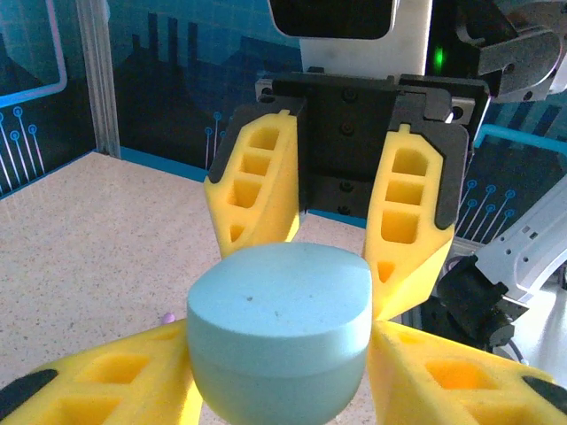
Find the distance between the point at (396,410) and the camera. -> About 6.8 cm from the camera.
Distance between the point at (381,245) and the point at (553,220) please -> It comes to 35.6 cm.
Is the point at (497,408) less than 3 cm from the camera? True or false? -> False.
the depth at the point at (553,220)? -> 35.3 cm, roughly.
Judge whether the point at (535,292) lies more than 29 cm away from the camera. True or false? -> True.
What is the depth value of the point at (381,245)? -> I'd say 9.9 cm.
